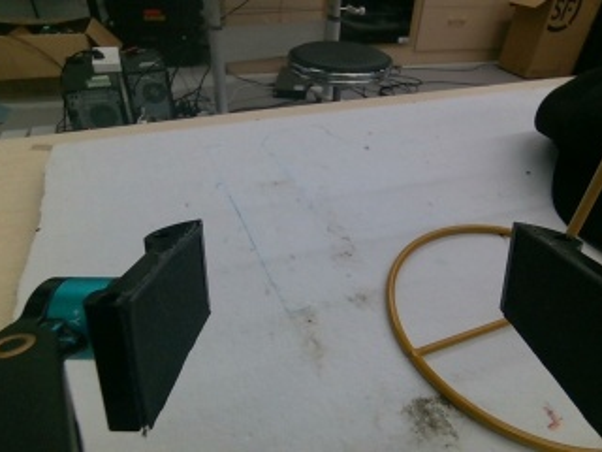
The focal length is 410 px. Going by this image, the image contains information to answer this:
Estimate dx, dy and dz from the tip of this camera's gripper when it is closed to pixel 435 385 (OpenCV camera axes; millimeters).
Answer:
(52, 70, 83)

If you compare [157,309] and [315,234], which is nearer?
[157,309]

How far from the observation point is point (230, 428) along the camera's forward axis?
0.181 meters

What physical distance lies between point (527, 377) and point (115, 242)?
0.261 metres

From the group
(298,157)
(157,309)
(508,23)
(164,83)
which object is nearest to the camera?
(157,309)

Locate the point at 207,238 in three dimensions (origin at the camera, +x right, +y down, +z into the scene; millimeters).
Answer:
(-64, 8, 285)

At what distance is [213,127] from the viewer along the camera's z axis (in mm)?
428

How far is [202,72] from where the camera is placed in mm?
2539

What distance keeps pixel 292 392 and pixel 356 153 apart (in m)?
0.251

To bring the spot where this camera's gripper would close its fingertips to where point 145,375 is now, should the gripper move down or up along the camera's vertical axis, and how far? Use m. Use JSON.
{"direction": "down", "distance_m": 0.019}

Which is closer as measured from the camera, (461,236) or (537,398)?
(537,398)

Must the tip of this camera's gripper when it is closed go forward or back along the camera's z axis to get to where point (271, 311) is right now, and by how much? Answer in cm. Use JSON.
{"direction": "forward", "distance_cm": 12.1}

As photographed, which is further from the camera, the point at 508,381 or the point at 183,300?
the point at 508,381

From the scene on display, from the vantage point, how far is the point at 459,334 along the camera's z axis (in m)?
0.223

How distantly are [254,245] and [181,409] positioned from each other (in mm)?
118

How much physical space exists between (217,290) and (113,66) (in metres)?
1.452

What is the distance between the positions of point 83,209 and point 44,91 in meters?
2.388

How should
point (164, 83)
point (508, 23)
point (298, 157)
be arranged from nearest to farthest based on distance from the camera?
point (298, 157)
point (164, 83)
point (508, 23)

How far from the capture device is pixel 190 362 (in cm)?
20.7

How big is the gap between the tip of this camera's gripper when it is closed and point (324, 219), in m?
0.192

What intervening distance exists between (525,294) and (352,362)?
12.9 cm

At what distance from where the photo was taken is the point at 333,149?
0.395 metres

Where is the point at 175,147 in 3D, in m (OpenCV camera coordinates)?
(-0.117, -0.073, 0.388)

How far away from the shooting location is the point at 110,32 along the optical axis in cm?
245.1

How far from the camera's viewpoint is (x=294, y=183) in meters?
0.343

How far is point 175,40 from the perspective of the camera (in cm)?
258.4

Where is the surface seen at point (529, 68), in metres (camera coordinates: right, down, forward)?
(1.523, -1.047, 2.647)
